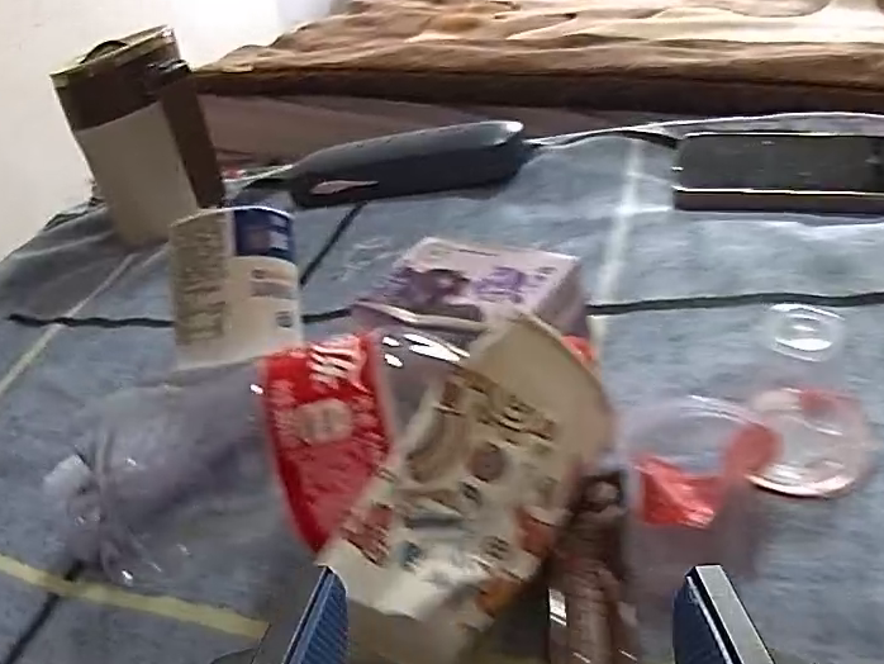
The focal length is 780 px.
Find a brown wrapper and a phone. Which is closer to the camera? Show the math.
Brown wrapper: pixel (592, 644), depth: about 17.6 cm
Phone: pixel (826, 175), depth: about 34.9 cm
Depths: 17.6 < 34.9
Answer: brown wrapper
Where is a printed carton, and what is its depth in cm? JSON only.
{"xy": [471, 504], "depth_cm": 17.6}
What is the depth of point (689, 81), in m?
0.667
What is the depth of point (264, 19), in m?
1.887
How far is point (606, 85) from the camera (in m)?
0.687
